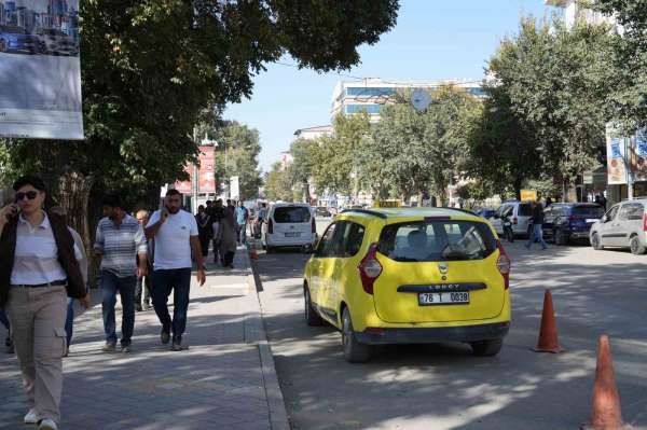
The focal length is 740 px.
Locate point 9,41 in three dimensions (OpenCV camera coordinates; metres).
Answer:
(-3.01, -1.66, 7.09)

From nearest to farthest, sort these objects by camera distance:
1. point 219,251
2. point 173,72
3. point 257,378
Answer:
point 257,378 → point 173,72 → point 219,251

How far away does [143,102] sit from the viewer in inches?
649

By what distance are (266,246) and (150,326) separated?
17.2 meters

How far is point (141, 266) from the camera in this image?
8.79 m

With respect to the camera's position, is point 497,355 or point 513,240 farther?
point 513,240

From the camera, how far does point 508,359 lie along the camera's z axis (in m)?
7.97

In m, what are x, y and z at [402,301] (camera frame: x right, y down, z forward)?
(0.80, 0.87, 7.46)

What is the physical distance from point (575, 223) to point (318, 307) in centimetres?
1966

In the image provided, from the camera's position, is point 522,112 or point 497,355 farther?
point 522,112

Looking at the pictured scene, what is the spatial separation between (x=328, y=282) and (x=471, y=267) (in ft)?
6.22

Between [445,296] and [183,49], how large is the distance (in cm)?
850

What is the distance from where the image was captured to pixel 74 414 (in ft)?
18.1

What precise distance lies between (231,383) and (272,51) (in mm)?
10338

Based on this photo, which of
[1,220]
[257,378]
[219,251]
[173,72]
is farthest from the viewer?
[219,251]

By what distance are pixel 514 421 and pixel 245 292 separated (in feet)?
30.3

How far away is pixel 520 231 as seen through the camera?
1248 inches

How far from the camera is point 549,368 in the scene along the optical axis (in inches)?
294

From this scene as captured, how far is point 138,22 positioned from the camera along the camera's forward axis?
41.3 feet

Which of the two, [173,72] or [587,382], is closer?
[587,382]

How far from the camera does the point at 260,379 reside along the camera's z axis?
21.8 feet

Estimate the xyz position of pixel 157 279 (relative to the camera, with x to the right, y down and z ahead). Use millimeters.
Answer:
(-1818, 711, 8133)

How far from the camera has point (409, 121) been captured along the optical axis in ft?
183
